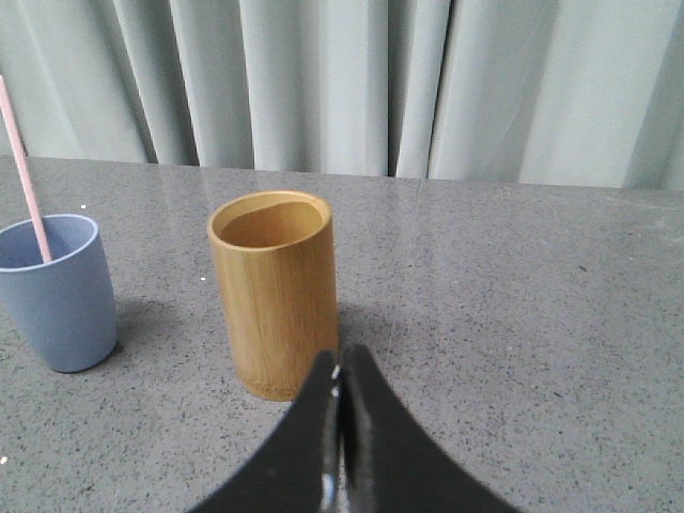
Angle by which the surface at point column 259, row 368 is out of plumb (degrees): 3
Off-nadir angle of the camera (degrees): 58
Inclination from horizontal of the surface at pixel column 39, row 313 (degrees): 82
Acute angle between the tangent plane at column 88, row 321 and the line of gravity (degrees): 8
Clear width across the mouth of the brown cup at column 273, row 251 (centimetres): 7.6
